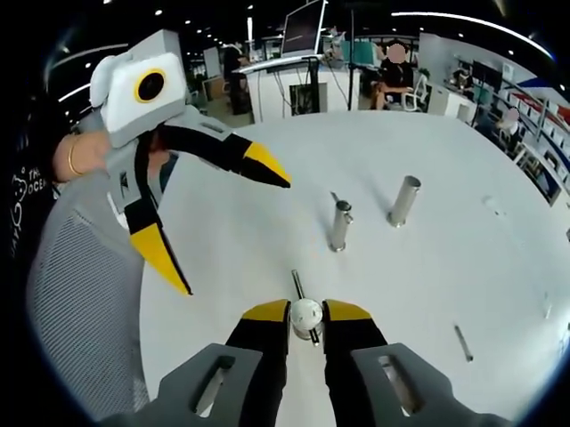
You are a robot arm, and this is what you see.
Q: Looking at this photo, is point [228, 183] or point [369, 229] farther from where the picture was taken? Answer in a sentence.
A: It would be point [228, 183].
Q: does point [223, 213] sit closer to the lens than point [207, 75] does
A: yep
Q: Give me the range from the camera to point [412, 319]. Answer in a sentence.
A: It's about 0.134 m away.
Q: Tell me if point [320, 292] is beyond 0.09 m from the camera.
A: yep
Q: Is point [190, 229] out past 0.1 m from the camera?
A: yep
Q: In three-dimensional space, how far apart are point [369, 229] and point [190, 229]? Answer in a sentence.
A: They're about 0.231 m apart.
